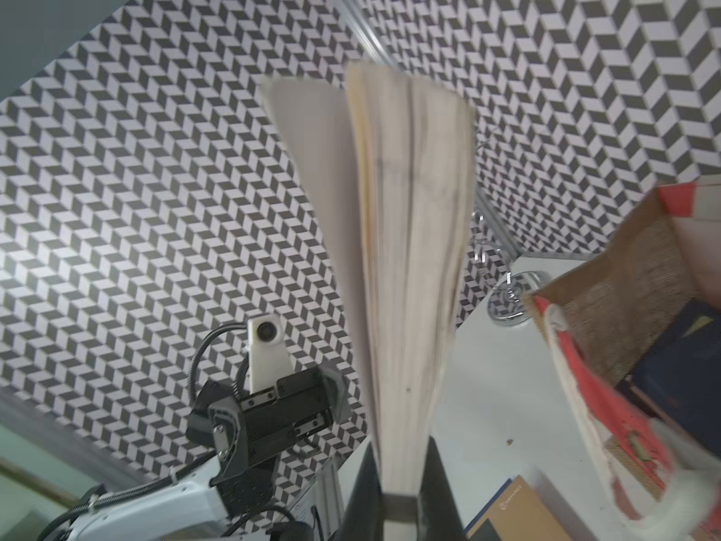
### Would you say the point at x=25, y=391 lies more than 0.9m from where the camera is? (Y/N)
N

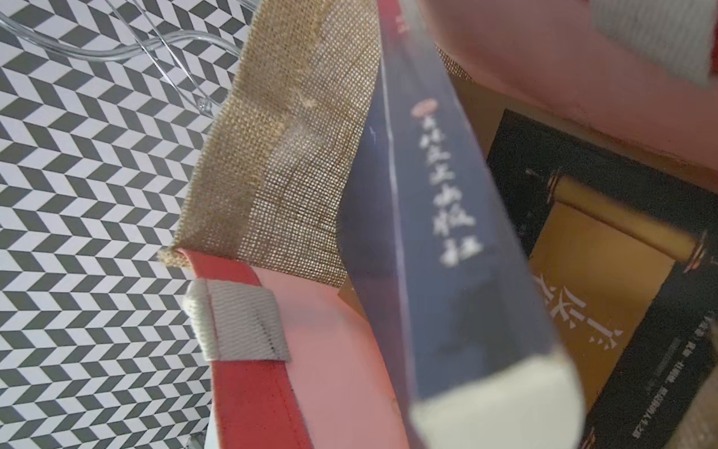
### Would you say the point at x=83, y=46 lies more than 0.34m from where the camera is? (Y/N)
Y

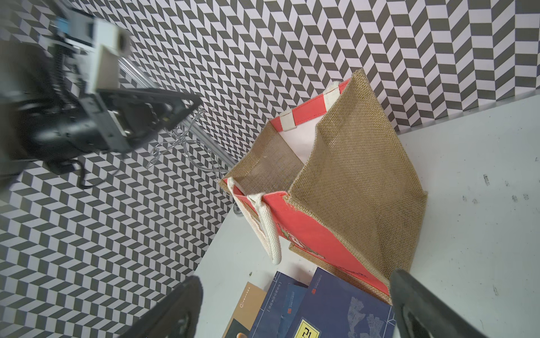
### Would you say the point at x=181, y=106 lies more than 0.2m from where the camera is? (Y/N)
Y

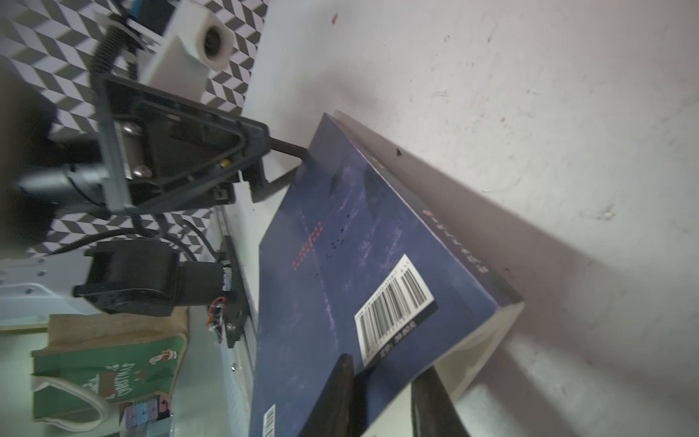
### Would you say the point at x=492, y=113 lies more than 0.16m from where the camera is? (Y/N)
N

